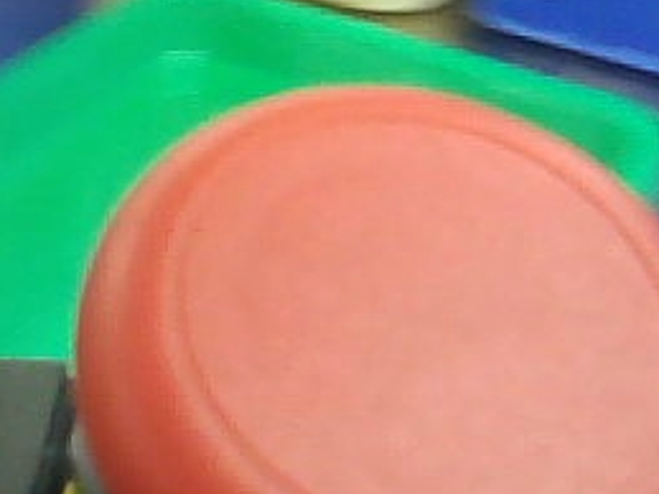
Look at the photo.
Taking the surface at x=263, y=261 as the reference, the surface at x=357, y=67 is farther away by 462 millimeters.
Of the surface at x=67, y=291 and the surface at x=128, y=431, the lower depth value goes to the surface at x=128, y=431.
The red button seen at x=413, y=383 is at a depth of 81 millimeters.
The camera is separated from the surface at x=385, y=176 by 92 millimeters.
